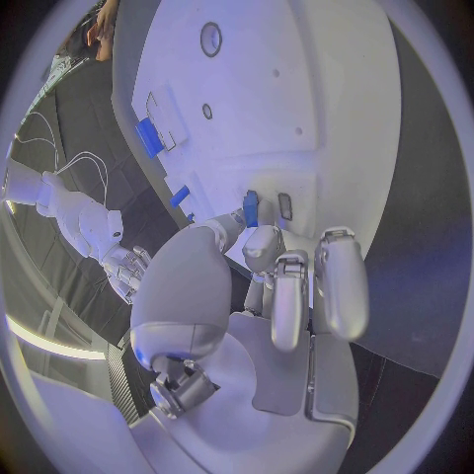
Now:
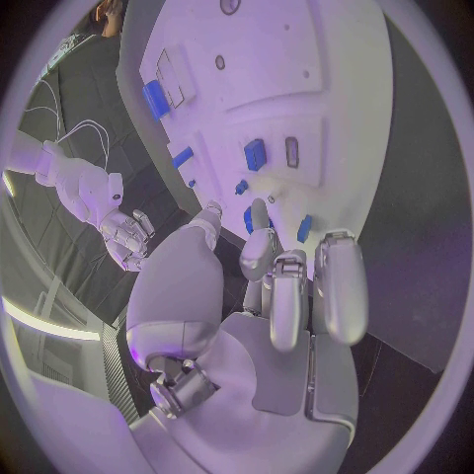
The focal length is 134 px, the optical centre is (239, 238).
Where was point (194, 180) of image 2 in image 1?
[192, 213]
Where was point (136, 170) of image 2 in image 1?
[136, 193]
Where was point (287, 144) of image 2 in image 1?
[280, 199]
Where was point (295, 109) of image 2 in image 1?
[288, 164]
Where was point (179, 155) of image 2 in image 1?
[177, 194]
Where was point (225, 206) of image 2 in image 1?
hidden
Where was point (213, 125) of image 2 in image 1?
[207, 169]
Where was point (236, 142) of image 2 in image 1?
[231, 189]
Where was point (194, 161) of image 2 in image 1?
[191, 198]
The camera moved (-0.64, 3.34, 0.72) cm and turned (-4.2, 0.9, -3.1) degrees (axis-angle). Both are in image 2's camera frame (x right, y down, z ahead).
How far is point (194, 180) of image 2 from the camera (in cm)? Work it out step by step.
Match in image 1: (192, 213)
Lens distortion: too large to triangulate
Estimated depth ≈ 27.9 cm
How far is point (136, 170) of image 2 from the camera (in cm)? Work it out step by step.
Match in image 1: (136, 193)
Lens distortion: too large to triangulate
Estimated depth ≈ 79.4 cm
